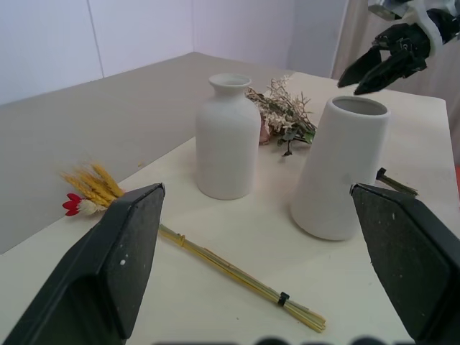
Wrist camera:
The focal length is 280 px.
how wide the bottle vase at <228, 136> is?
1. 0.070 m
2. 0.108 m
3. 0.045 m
1. 0.070 m
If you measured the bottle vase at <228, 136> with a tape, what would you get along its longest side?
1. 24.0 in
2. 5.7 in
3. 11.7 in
2. 5.7 in
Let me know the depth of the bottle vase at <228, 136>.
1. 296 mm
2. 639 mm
1. 296 mm
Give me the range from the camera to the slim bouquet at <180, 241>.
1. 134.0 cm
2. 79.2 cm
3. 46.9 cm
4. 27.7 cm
4. 27.7 cm
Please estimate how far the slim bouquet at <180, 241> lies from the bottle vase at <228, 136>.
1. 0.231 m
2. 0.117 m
2. 0.117 m
